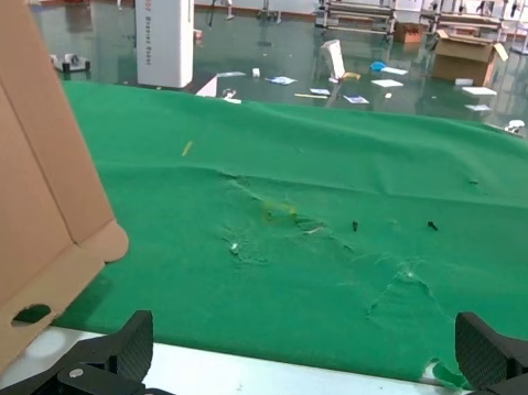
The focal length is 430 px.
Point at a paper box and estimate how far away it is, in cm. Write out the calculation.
Position in the image: (462, 56)
Edges: (436, 53), (494, 65)
Size in pixels = √((494 - 436)² + (65 - 53)²) = 59 px
True size ≈ 51.5 cm
Depth = focal length × true size / size in pixels = 430 × 51.5 / 59 = 375.3 cm
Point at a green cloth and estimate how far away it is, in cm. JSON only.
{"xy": [239, 201], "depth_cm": 49.2}
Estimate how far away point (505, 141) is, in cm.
71.6
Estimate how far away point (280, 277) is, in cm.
38.0
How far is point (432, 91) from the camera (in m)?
3.78
